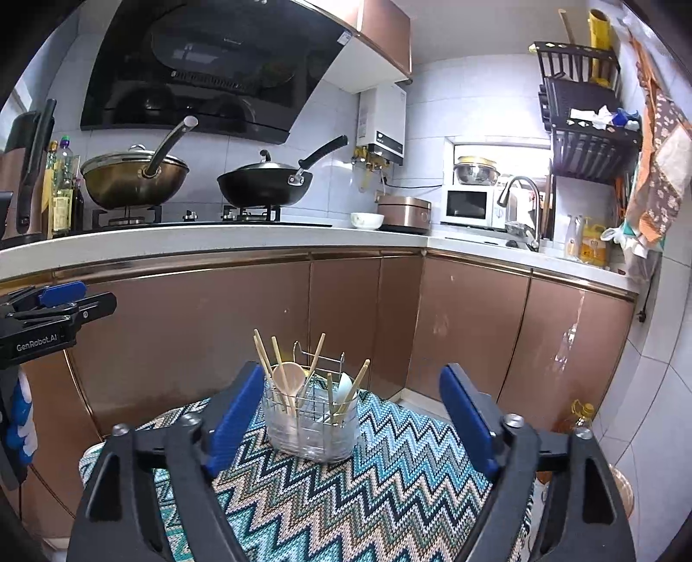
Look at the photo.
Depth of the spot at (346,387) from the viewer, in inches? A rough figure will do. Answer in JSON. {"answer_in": 14}
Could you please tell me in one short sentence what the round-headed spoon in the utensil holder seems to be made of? It seems to be made of wood.
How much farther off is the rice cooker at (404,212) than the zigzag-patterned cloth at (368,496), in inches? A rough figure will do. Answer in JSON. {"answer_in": 44}
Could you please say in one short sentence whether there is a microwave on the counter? Yes, there is a white microwave on the counter.
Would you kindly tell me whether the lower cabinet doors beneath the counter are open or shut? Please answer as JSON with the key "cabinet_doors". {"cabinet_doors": "shut"}
